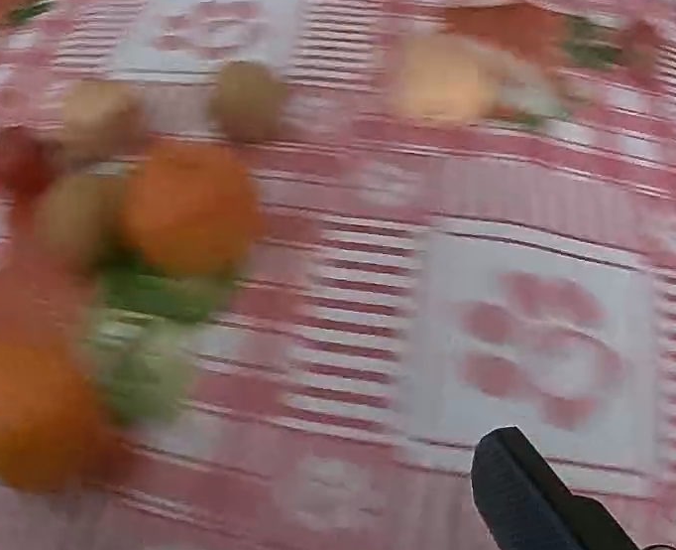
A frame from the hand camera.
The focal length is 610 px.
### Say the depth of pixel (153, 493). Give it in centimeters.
13.2

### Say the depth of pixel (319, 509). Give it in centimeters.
13.1

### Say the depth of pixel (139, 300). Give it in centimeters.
16.0

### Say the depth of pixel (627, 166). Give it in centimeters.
19.0

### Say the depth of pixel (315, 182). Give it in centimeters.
18.4

